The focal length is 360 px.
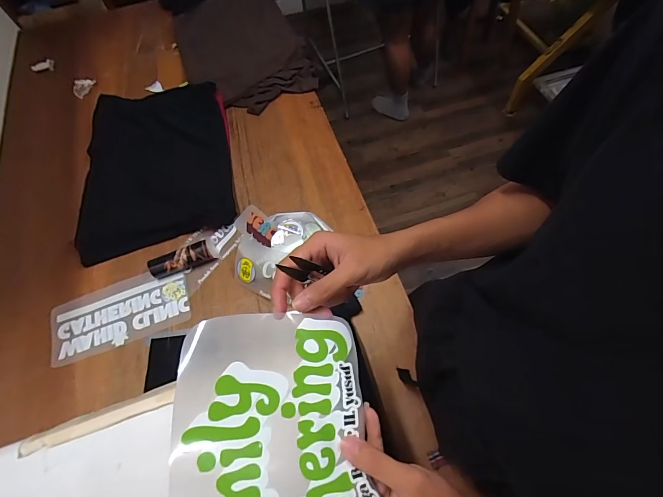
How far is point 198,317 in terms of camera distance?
77.7 cm

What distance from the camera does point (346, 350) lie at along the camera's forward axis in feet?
1.06

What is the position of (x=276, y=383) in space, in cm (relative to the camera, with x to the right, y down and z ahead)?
(-4.4, 10.9, 29.4)

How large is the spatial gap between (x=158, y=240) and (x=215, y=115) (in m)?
0.39

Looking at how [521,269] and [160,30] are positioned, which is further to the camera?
[160,30]

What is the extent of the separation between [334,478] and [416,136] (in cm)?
195.9

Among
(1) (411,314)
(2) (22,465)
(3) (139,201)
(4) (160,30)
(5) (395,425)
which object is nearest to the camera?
(2) (22,465)

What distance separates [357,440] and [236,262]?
0.56m

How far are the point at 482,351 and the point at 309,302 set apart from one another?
212 mm

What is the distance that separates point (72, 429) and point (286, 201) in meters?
0.58

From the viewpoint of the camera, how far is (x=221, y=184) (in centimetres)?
93.1

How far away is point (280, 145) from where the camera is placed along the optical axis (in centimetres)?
99.4

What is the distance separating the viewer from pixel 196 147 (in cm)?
98.1

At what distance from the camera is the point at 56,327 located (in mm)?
798

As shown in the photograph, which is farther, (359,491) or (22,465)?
(22,465)

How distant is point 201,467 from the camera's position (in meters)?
0.25

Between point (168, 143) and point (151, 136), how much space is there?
5.1 centimetres

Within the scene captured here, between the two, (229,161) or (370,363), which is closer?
(370,363)

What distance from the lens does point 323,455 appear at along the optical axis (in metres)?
0.28

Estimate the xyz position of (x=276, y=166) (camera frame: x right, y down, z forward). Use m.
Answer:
(-0.141, -0.216, 0.955)

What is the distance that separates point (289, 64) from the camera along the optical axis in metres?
1.10

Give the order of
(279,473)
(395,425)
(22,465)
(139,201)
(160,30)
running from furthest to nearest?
1. (160,30)
2. (139,201)
3. (395,425)
4. (22,465)
5. (279,473)

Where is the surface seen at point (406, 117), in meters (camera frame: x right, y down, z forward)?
(0.439, -0.758, 2.033)
